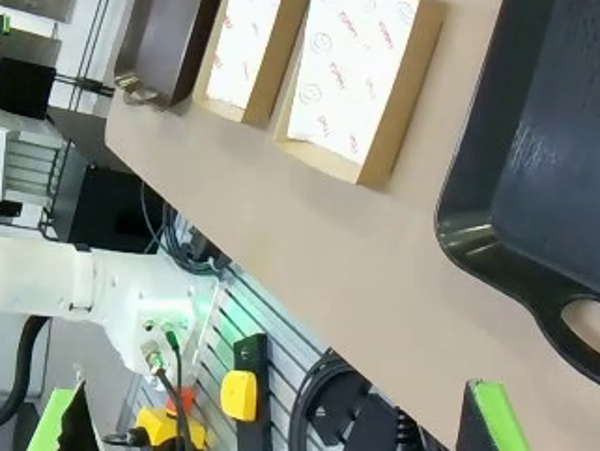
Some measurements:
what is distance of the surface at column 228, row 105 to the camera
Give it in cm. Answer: Around 66.5 centimetres
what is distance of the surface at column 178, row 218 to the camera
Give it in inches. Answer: Around 41.9 inches
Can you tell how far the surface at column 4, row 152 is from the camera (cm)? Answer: Around 185.5 centimetres
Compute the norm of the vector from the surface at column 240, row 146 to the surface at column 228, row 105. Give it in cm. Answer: Around 4.5 centimetres
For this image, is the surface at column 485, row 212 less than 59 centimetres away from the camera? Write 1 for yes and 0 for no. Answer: 1
